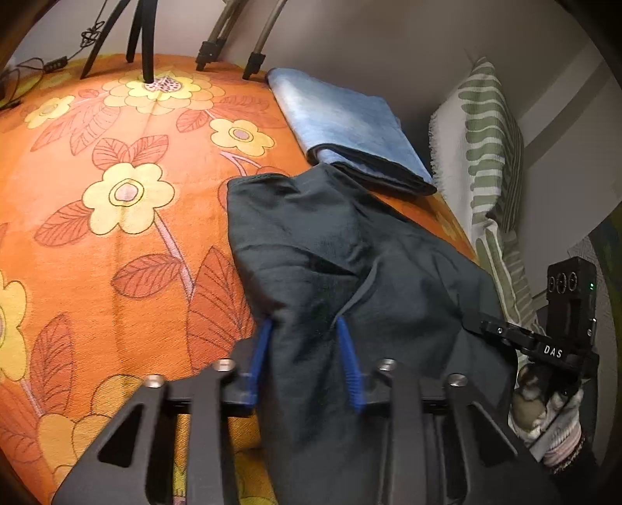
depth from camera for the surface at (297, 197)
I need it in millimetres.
Maybe 160mm.
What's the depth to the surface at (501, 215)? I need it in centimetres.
Roughly 61cm.
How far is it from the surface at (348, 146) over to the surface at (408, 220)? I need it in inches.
I get 4in.
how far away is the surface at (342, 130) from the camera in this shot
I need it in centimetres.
The depth is 28cm.
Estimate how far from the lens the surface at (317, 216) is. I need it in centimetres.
16cm, roughly.
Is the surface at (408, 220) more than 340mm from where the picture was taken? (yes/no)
no
